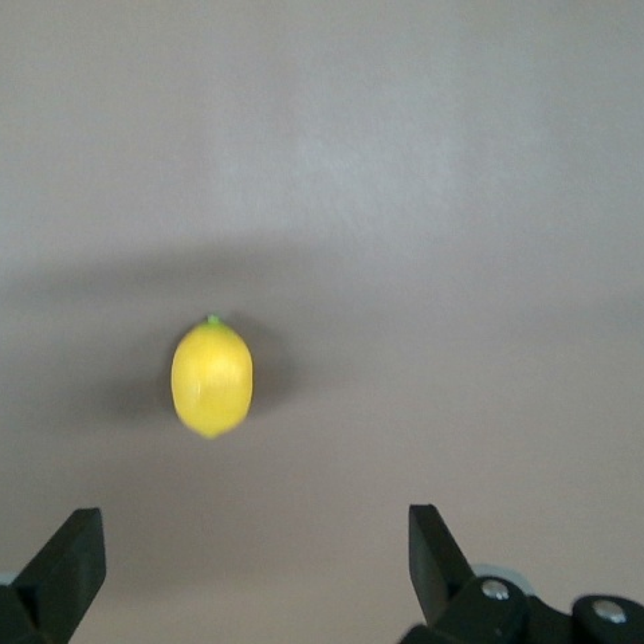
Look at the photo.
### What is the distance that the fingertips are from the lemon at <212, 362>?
About 22.4 centimetres.

